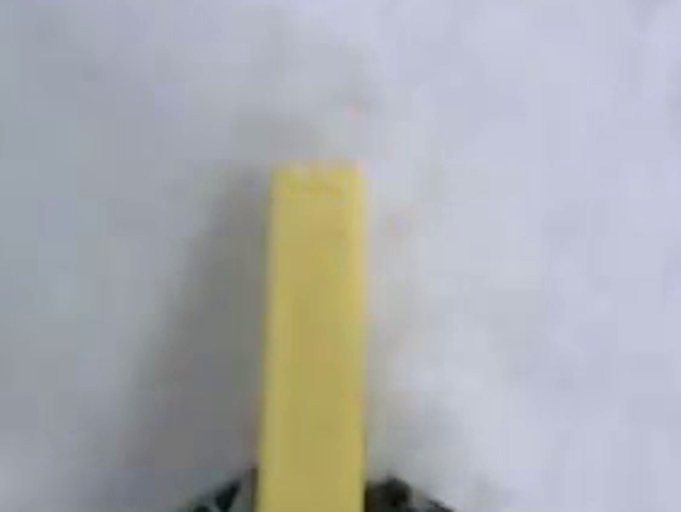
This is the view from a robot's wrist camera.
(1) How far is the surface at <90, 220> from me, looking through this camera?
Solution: About 108 mm
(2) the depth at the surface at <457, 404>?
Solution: About 115 mm
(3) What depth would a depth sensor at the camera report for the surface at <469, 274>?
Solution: About 110 mm
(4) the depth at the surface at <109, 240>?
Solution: About 109 mm
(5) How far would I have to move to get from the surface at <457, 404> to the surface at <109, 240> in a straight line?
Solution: About 40 mm
